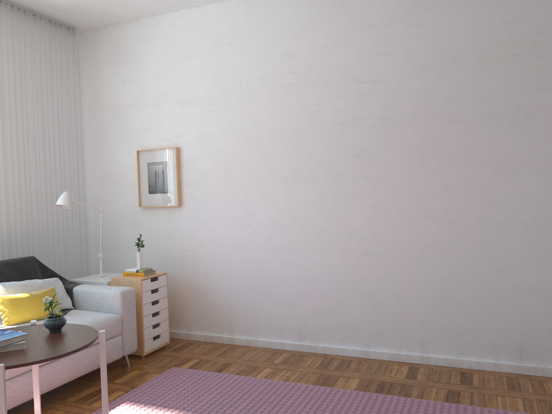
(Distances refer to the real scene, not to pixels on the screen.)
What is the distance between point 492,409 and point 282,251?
1.87m

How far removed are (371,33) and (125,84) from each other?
7.53 ft

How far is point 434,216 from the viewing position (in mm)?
3435

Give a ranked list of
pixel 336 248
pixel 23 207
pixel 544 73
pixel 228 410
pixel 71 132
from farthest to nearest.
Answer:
1. pixel 71 132
2. pixel 23 207
3. pixel 336 248
4. pixel 544 73
5. pixel 228 410

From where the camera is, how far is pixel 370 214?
3.61 meters

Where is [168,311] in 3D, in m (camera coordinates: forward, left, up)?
(4.08, 0.92, -0.82)

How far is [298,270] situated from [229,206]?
31.9 inches

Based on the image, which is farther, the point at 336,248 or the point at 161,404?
the point at 336,248

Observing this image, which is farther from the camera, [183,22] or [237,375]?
[183,22]

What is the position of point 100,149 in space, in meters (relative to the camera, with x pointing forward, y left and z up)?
(4.59, 1.69, 0.63)

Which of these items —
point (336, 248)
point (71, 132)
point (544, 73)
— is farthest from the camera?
point (71, 132)

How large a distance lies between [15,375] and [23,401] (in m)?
0.17

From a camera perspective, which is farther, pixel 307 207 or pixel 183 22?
pixel 183 22

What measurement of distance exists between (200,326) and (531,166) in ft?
9.55

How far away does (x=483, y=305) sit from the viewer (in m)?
3.34

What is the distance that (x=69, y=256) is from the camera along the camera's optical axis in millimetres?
4430

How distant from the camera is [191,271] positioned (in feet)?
14.0

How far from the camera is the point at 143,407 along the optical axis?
2.88 m

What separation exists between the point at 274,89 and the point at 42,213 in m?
2.27

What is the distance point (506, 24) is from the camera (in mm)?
3201

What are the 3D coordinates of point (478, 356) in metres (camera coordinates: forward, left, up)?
(3.36, -1.42, -0.99)

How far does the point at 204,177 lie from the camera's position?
4160 millimetres

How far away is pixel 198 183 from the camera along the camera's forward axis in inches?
165
